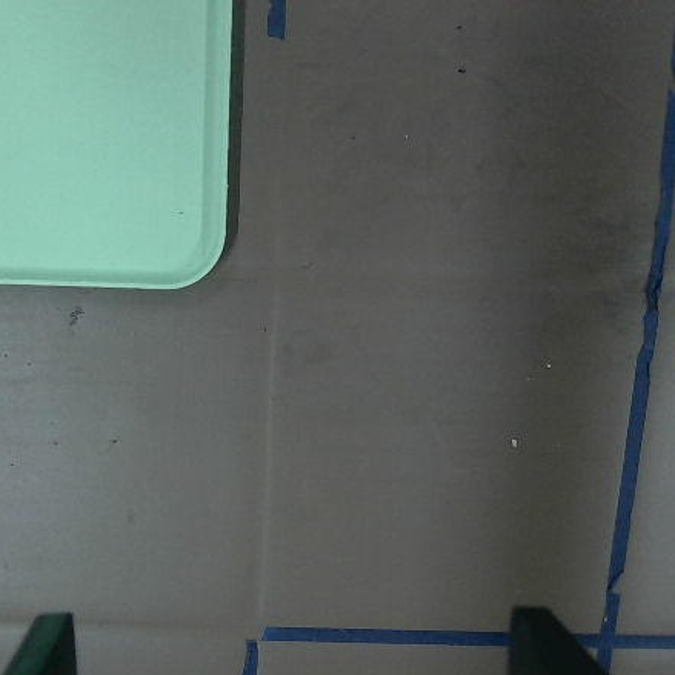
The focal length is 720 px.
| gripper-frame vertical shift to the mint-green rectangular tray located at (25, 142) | 16.1 cm up |
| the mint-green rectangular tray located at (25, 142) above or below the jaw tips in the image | above |
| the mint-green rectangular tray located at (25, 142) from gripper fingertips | 34.7 cm |
